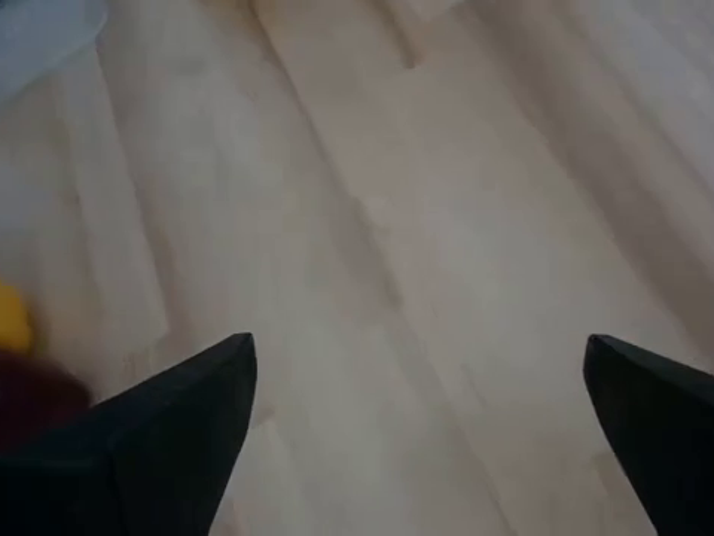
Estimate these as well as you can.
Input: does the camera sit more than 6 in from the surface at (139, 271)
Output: Yes.
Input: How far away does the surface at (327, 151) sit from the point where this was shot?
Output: Around 0.309 m.
